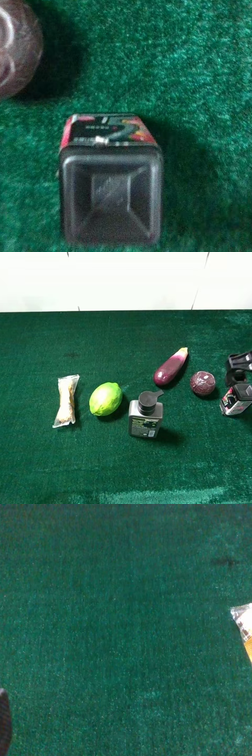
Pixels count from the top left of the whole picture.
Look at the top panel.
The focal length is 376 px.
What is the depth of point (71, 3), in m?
0.20
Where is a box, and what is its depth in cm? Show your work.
Location: (111, 189)
Edges: (58, 178), (162, 181)
Apparent size = sqrt((162 - 58)^2 + (181 - 178)^2) = 104 px
Real size: about 3.9 cm
Distance from the camera = focal length * real size / apparent size = 376 * 3.9 / 104 = 14.1 cm
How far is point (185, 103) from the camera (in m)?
0.21
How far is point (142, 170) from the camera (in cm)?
14.1
